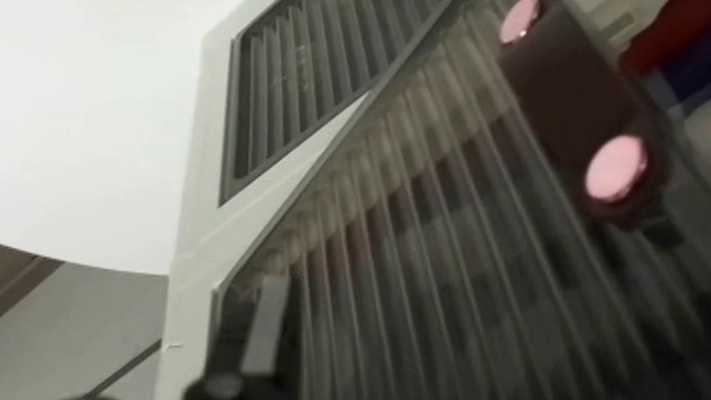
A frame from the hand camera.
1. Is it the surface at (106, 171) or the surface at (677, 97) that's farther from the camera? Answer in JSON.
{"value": "surface at (106, 171)"}
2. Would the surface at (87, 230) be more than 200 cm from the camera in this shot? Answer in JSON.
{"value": false}
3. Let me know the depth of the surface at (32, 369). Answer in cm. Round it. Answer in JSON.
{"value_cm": 137}
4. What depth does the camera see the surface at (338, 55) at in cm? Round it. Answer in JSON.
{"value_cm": 45}
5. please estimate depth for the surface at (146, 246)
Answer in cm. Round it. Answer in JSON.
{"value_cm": 74}
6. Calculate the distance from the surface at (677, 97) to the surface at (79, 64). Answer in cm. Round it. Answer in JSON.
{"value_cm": 47}
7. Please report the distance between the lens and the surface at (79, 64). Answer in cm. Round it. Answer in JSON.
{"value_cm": 64}
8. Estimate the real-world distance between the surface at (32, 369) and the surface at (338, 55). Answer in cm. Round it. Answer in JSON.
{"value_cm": 113}
